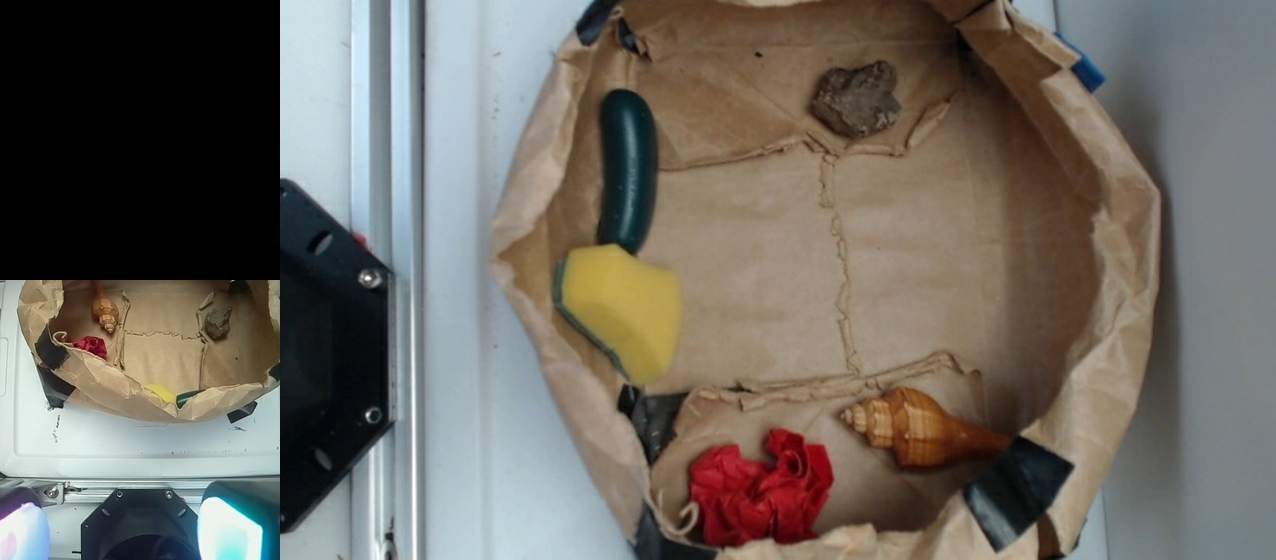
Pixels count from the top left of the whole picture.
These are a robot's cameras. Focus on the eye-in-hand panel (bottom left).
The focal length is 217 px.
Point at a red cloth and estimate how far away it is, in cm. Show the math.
Position in the image: (91, 344)
Endpoints: (78, 339), (105, 350)
Size in pixels = sqrt((105 - 78)^2 + (350 - 339)^2) = 29 px
Actual size: about 3.3 cm
Distance = focal length * actual size / size in pixels = 217 * 3.3 / 29 = 24.7 cm
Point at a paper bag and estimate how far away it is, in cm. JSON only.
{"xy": [111, 386], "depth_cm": 15.9}
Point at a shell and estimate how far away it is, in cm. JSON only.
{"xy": [103, 309], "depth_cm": 25.7}
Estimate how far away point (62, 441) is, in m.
0.28
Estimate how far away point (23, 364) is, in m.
0.29
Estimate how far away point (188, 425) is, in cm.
27.5
